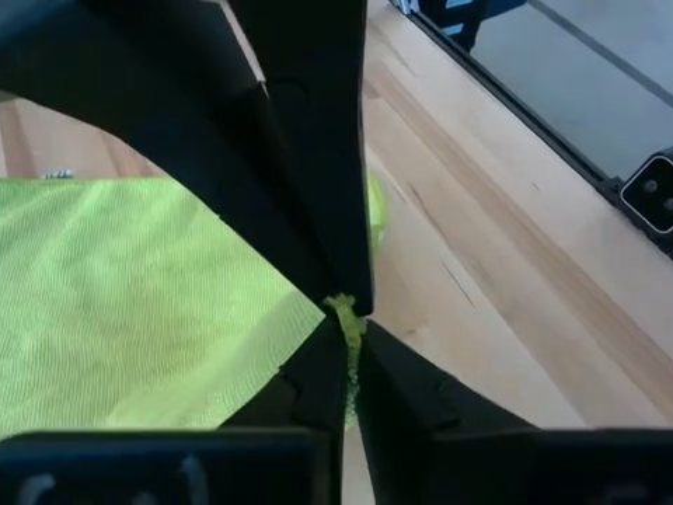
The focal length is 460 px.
**Question:** Tell me how much more distant the point at (66, 247) is than the point at (215, 51). (Unit: inches)
**Answer:** 8.2 inches

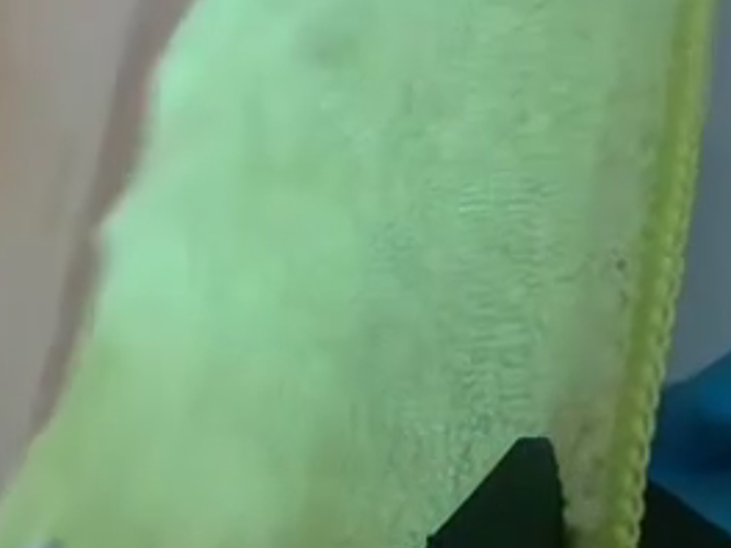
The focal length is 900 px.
**Question:** Tell me how much more distant the point at (37, 142) is than the point at (497, 480). (Unit: inches)
**Answer:** 11.9 inches

